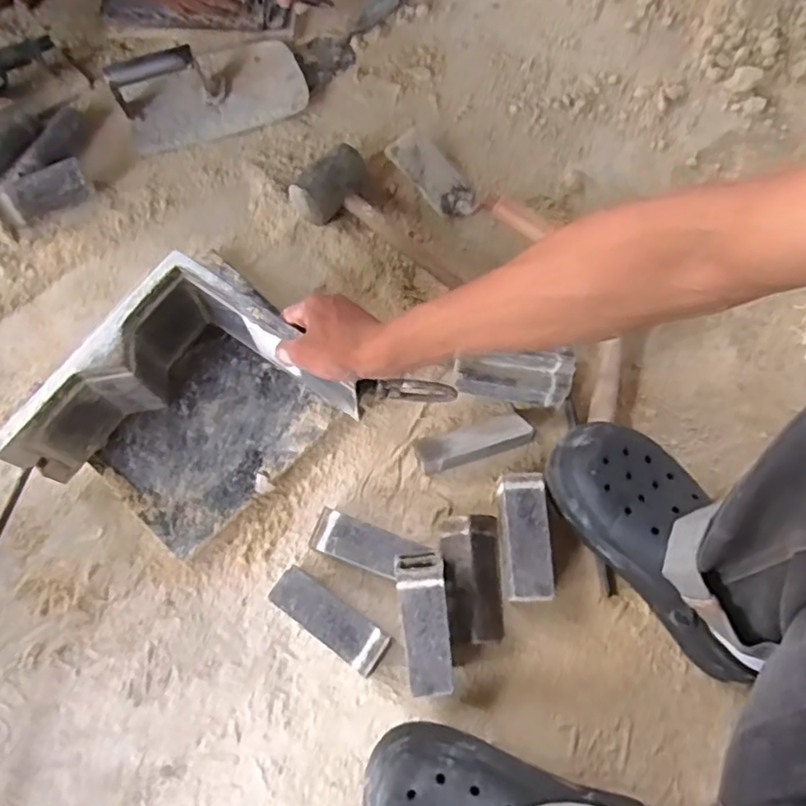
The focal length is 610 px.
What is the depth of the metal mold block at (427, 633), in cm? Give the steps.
Endpoints: (417, 554), (430, 696)
Physical span ≈ 12.2 cm
Apparent span = √((430 − 417)² + (696 − 554)²) = 143 px
Distance from the camera = focal length × physical span / apparent span = 610 × 12.2 / 143 = 52.0 cm
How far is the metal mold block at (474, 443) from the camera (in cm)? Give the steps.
Endpoints: (418, 459), (530, 425)
Physical span ≈ 11.9 cm
Apparent span = √((530 − 418)² + (459 − 425)²) = 117 px
Distance from the camera = focal length × physical span / apparent span = 610 × 11.9 / 117 = 62.0 cm
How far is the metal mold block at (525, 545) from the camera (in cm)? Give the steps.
Endpoints: (520, 473), (529, 602)
Physical span ≈ 12.4 cm
Apparent span = √((529 − 520)² + (602 − 473)²) = 129 px
Distance from the camera = focal length × physical span / apparent span = 610 × 12.4 / 129 = 58.6 cm
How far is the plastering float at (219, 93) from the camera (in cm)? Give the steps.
Endpoints: (122, 111), (299, 66)
Physical span ≈ 22.5 cm
Apparent span = √((299 − 122)² + (111 − 66)²) = 183 px
Distance from the camera = focal length × physical span / apparent span = 610 × 22.5 / 183 = 75.0 cm
